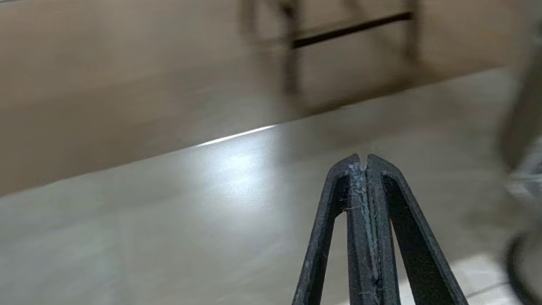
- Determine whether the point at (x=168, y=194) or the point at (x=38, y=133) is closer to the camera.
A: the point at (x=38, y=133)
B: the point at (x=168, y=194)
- B: the point at (x=168, y=194)
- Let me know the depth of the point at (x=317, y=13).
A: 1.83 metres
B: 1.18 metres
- A: 1.83 metres
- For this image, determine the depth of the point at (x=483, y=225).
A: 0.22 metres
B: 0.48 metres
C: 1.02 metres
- C: 1.02 metres
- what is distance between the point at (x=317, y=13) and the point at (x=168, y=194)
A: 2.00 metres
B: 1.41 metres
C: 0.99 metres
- C: 0.99 metres
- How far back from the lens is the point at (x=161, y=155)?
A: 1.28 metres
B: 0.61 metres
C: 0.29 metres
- A: 1.28 metres
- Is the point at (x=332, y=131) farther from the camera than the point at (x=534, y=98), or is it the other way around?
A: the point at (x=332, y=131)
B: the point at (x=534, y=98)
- A: the point at (x=332, y=131)
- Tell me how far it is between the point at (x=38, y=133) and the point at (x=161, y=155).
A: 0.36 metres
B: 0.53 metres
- A: 0.36 metres
